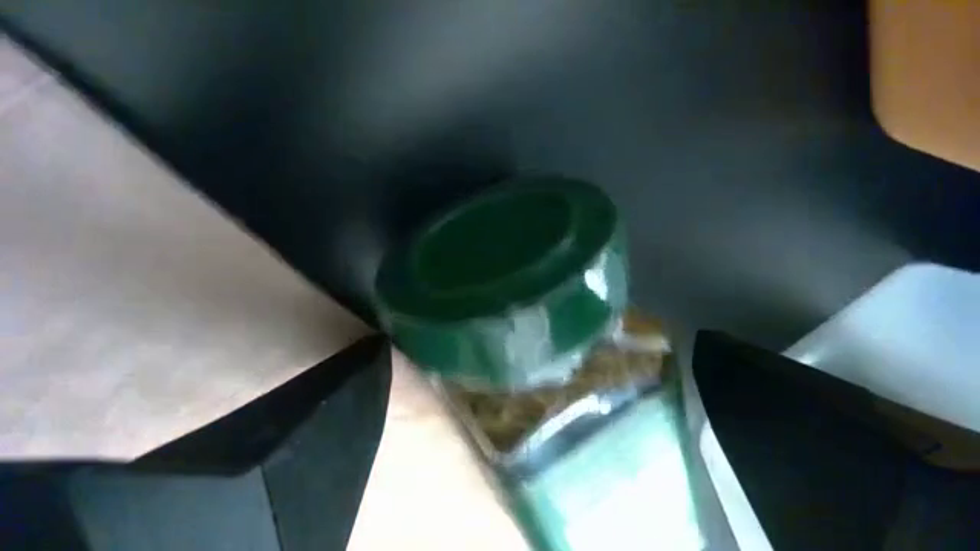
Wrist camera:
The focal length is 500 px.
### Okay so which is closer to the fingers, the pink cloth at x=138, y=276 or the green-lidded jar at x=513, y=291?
green-lidded jar

